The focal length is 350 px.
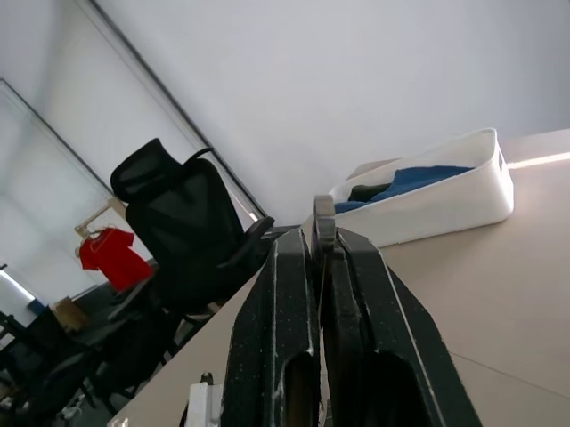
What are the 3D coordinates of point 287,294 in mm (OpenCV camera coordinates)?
(1, 15, 66)

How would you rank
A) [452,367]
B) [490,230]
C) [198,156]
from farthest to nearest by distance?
[198,156] → [490,230] → [452,367]

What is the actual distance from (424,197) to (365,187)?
14.3 centimetres

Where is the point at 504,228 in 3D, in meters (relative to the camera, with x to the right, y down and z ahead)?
(0.271, 0.018, 0.422)

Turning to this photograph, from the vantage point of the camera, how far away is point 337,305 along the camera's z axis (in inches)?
2.54

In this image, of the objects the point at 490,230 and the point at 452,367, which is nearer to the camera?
the point at 452,367

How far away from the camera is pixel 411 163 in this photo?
52.3cm

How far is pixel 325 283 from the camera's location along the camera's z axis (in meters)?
0.073

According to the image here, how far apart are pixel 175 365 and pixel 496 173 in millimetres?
605

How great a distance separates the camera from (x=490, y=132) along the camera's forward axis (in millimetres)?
427

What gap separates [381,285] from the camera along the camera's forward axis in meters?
0.067

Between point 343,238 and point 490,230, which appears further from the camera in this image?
point 490,230

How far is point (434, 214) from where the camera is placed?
0.448m

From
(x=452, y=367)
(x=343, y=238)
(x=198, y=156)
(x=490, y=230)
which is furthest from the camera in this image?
(x=198, y=156)

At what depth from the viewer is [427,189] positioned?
418mm

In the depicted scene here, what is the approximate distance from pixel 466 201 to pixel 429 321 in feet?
1.329

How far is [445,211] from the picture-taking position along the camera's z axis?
0.436 metres

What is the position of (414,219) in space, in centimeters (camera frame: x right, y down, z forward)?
(17.8, 0.7, 46.5)

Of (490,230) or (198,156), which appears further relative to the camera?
(198,156)

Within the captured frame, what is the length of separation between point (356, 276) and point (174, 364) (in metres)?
0.684

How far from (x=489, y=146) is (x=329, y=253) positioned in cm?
44.2

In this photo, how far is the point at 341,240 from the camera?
0.273ft

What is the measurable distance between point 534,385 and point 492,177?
8.46 inches
